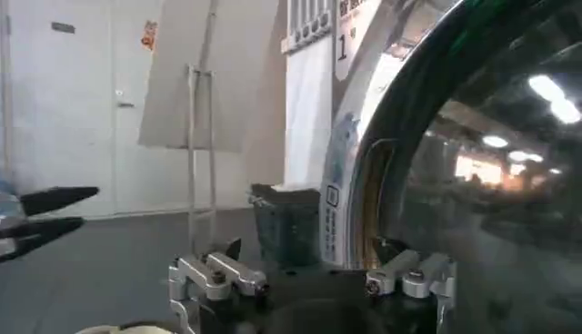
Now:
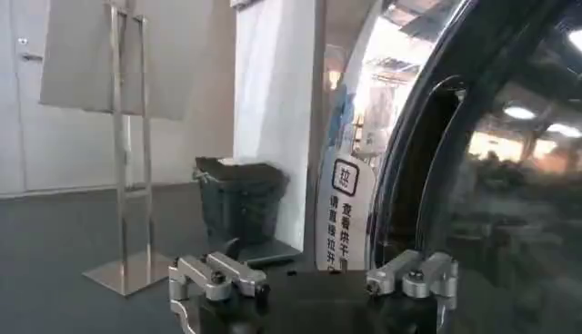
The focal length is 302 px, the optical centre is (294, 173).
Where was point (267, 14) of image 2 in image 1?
[313, 59]
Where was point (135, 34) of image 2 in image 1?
[206, 85]
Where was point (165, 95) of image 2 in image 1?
[228, 132]
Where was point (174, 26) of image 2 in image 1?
[235, 77]
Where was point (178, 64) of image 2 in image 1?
[238, 107]
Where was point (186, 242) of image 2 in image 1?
[243, 260]
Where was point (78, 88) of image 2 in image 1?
[164, 130]
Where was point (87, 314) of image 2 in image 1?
[164, 312]
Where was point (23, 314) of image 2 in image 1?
[119, 308]
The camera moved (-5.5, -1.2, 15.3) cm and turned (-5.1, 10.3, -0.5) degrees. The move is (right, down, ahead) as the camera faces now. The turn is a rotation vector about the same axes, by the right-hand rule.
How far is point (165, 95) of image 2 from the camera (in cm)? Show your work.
Same point in image 1: (228, 132)
Lens distortion: small
Without the rotation = (228, 132) rotated by (5.1, -10.3, 0.5) degrees = (167, 100)
Shift in y = 100 − 95 = 5 px, too small to triangulate
Estimated depth ≈ 128.7 cm
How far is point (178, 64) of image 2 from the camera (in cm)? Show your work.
Same point in image 1: (238, 107)
Lens distortion: small
Without the rotation = (238, 107) rotated by (5.1, -10.3, 0.5) degrees = (178, 73)
Shift in y = 73 − 64 = 9 px, too small to triangulate
Estimated depth ≈ 127.6 cm
